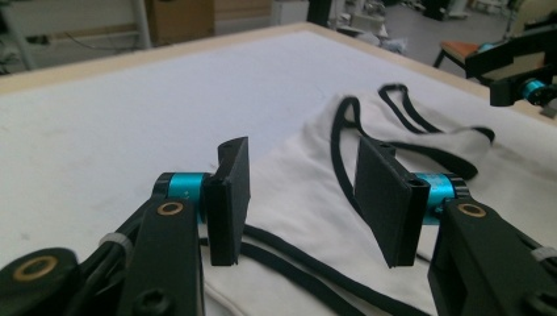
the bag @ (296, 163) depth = 256 mm
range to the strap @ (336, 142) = 283 mm
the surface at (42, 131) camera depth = 250 mm
